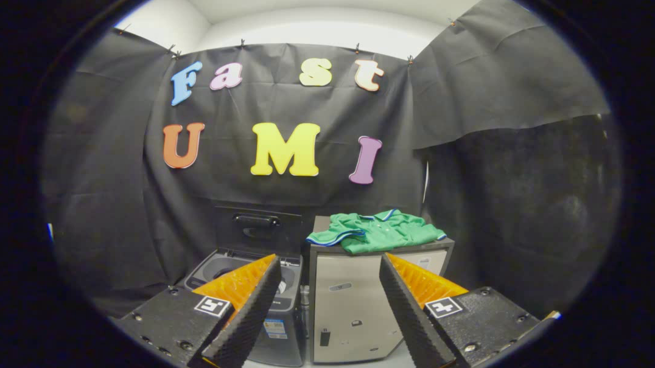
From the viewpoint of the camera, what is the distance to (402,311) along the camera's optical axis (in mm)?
81

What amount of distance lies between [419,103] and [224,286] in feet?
4.07

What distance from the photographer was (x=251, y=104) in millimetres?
943

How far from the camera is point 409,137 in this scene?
1.06 metres

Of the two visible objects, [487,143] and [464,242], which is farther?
[464,242]

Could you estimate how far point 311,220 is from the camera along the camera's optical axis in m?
1.06

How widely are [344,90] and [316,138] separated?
0.38 meters

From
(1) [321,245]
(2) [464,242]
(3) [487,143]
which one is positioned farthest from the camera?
(2) [464,242]

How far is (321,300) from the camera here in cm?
46.0

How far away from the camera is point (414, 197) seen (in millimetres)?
1087

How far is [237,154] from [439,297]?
107.6cm

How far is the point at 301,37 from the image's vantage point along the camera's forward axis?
3.017 feet

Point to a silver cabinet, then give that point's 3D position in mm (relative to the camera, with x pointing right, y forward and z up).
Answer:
(353, 312), at (77, 475, -461)

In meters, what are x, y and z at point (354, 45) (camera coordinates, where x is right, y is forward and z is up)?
(0.169, 0.981, 1.062)

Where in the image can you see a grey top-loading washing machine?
(285,333)

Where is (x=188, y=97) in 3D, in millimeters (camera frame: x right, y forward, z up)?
(-868, 853, 608)

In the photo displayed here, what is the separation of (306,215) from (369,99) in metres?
0.85

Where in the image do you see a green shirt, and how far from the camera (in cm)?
(377, 231), 49.1 cm

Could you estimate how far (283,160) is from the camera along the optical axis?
994mm

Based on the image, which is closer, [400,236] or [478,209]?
[400,236]
